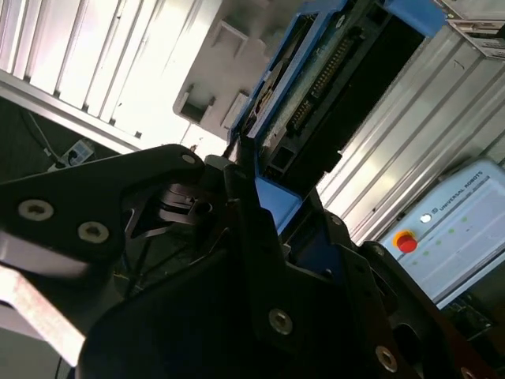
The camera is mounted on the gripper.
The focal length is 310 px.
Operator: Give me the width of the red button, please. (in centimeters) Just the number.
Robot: 3.6
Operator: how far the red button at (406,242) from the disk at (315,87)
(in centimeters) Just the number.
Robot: 45.9
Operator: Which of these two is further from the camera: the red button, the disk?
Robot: red button
